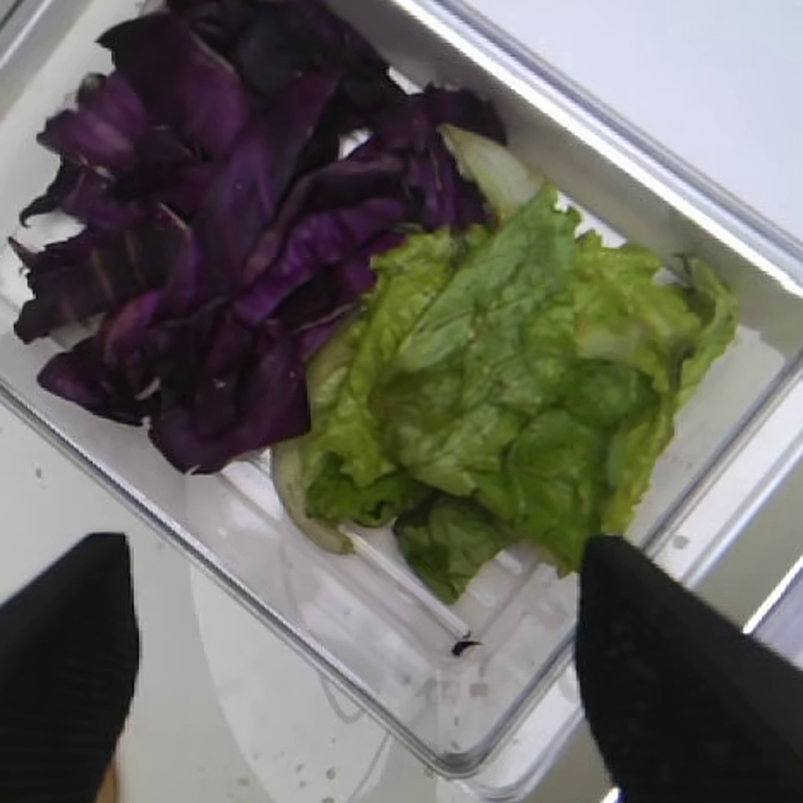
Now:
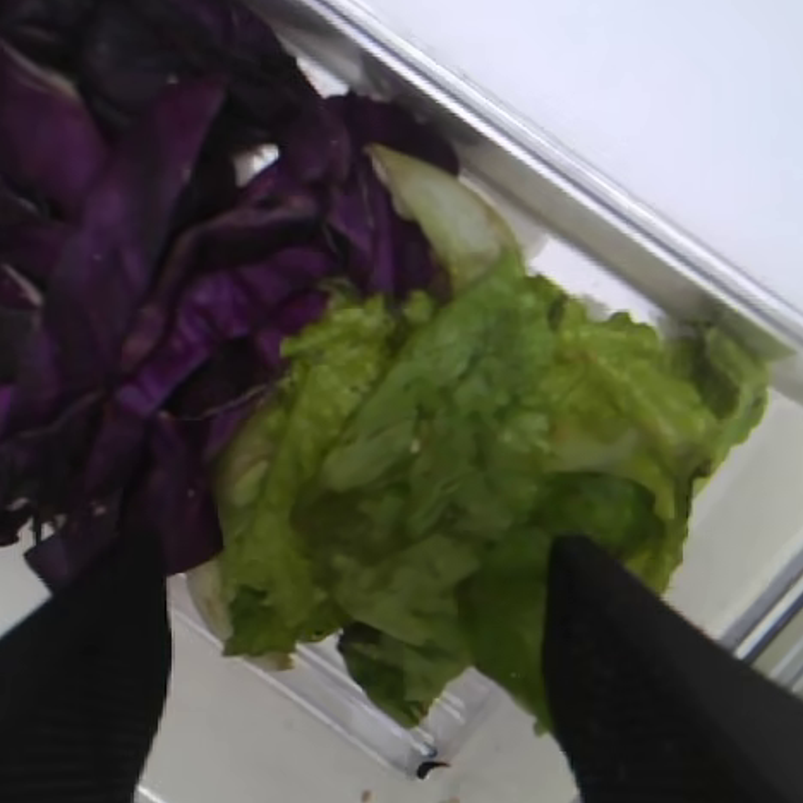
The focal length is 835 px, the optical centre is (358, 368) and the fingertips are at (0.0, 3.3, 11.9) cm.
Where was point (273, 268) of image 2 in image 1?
[364, 212]
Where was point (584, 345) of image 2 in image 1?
[600, 264]
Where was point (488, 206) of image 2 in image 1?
[529, 169]
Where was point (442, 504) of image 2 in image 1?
[490, 381]
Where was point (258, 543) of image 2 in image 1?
[340, 421]
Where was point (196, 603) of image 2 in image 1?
[278, 489]
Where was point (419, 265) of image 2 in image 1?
[474, 215]
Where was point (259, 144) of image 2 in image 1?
[355, 130]
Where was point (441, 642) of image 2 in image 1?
[487, 492]
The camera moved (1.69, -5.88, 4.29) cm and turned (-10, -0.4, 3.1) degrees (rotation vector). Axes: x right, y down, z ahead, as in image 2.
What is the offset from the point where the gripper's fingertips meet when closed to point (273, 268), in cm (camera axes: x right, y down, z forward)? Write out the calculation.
Match in image 1: (364, 212)
Lens distortion: small
Corrected for the turn = (364, 212) rotated by (10, 0.4, -3.1) degrees = (357, 54)
Parallax in y = 54 - 268 = -214 px
Pixels from centre = 54 - 368 = -314 px
Depth = (focal length * move down - pixels from centre * move ahead) / parallax = (835 * (-5.88) - (-314) * 4.29) / (-214) = (-4909.8 - (-1347.06)) / (-214) = -3562.74 / (-214) = 16.6 cm
Right of the camera = (x - centre x) * depth / focal length = (273 - 358) * 16.6 / 835 = -1.7 cm
Down from the camera = (y - centre y) * depth / focal length = (268 - 368) * 16.6 / 835 = -2.0 cm
From the fingertips = (right, down, depth) - fingertips = (-1.7, -2.0, 16.6) - (0.0, 3.3, 11.9) = (-1.7, -5.3, 4.7) cm
Between the fingers? no
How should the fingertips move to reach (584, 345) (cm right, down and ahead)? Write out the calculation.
Match in image 1: (600, 264)
Lens distortion: small
Corrected for the turn = (600, 264) rotated by (10, 0.4, -3.1) degrees = (606, 97)
Parallax in y = 97 - 345 = -248 px
Pixels from centre = 97 - 368 = -271 px
Depth = (focal length * move down - pixels from centre * move ahead) / parallax = (835 * (-5.88) - (-271) * 4.29) / (-248) = (-4909.8 - (-1162.59)) / (-248) = -3747.21 / (-248) = 15.1 cm
Right of the camera = (x - centre x) * depth / focal length = (584 - 358) * 15.1 / 835 = 4.1 cm
Down from the camera = (y - centre y) * depth / focal length = (345 - 368) * 15.1 / 835 = -0.4 cm
From the fingertips = (right, down, depth) - fingertips = (4.1, -0.4, 15.1) - (0.0, 3.3, 11.9) = (4.1, -3.7, 3.2) cm
Between the fingers? no
